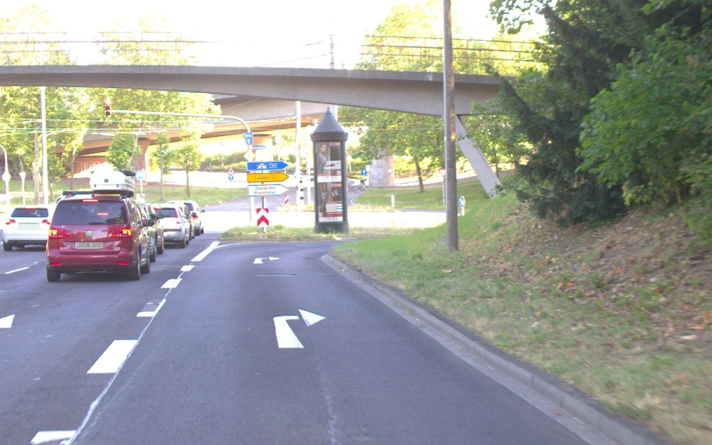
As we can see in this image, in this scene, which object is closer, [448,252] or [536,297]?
[536,297]

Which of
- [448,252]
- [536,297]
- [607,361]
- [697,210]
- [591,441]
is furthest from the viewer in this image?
[448,252]

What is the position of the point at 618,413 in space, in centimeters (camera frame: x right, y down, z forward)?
(166, 120, 881)

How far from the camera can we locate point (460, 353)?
13748 millimetres

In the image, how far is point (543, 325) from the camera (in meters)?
14.4

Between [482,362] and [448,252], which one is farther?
[448,252]

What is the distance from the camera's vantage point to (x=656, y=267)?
17.7 m

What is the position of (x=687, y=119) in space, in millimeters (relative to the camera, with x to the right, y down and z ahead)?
(4359, -1343, 18307)

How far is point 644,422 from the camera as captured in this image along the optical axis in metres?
8.55

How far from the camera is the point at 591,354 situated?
12.0 meters

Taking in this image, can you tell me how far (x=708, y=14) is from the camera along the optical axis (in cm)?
2239

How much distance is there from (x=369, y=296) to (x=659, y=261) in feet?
16.8

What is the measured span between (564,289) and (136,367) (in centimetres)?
749

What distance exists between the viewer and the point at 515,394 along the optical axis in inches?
426

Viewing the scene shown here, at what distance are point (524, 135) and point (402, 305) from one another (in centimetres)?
814

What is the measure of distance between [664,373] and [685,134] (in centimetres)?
966

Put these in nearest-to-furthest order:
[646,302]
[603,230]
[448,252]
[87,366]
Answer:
[87,366], [646,302], [603,230], [448,252]

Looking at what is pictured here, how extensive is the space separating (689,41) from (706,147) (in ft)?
13.2

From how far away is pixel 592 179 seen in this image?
944 inches

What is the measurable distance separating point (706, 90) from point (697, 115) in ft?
1.36

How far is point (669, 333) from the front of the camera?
1292 cm

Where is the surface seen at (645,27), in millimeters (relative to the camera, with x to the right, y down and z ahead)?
(4159, -2784, 19975)

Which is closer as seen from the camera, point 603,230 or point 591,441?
point 591,441
